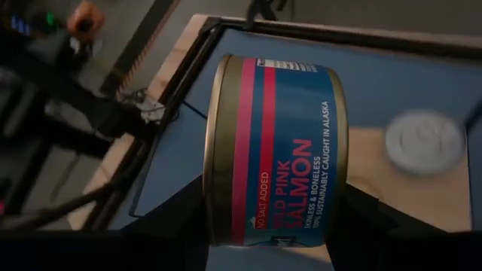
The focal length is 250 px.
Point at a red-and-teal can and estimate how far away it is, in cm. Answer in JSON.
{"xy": [276, 153], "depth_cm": 7.3}
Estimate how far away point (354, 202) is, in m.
0.073
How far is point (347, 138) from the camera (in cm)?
7.9
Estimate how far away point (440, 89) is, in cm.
38.2
